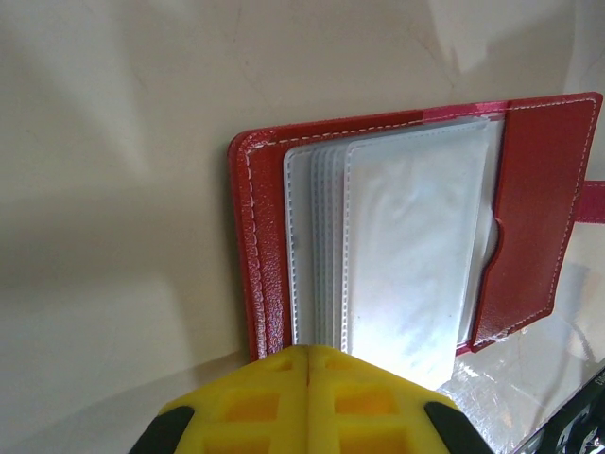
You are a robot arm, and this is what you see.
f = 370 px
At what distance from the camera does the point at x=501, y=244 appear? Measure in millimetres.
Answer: 144
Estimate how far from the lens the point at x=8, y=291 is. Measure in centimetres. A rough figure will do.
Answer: 7
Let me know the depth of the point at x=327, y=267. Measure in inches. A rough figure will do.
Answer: 4
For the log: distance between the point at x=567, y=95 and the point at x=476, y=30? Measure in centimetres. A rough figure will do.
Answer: 6
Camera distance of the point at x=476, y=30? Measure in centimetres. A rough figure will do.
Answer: 11
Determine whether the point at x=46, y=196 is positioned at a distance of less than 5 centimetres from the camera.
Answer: no
